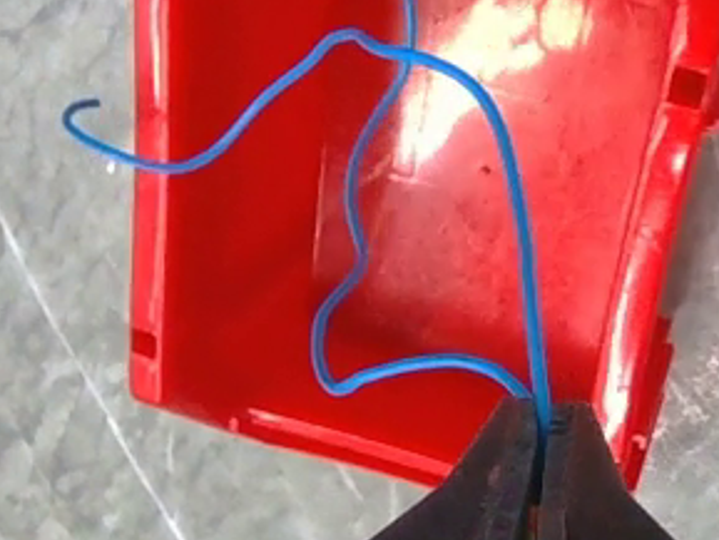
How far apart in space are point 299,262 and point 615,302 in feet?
0.402

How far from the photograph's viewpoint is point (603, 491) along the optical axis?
0.101 meters

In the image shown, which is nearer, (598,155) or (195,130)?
(195,130)

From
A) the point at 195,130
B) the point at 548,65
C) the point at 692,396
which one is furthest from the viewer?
the point at 692,396

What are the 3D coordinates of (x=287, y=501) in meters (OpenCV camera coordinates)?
(-0.023, 0.079, 0.381)

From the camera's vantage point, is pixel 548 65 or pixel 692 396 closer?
pixel 548 65

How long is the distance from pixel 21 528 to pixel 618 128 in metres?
0.281

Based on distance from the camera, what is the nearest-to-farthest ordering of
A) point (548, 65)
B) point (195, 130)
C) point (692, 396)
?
1. point (195, 130)
2. point (548, 65)
3. point (692, 396)

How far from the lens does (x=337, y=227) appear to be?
0.325m

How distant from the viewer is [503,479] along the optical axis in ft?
0.349

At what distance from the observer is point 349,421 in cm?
30.7

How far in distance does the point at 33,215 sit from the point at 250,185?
0.120m

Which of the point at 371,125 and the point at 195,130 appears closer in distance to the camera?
the point at 195,130

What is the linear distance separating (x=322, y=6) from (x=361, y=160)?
47 mm

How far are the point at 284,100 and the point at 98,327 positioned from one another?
13.3 centimetres

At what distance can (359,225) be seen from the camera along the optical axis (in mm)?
323

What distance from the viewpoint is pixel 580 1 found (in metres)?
0.272

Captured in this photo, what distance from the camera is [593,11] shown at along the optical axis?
0.272 meters

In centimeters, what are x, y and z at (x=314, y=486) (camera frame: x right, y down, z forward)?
(-1.4, 7.3, 37.4)

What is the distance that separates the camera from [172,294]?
0.868 feet

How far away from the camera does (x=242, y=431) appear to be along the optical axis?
313 mm

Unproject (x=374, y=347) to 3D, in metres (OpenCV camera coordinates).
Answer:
(0.006, 0.023, 0.334)

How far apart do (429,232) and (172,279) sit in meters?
0.083
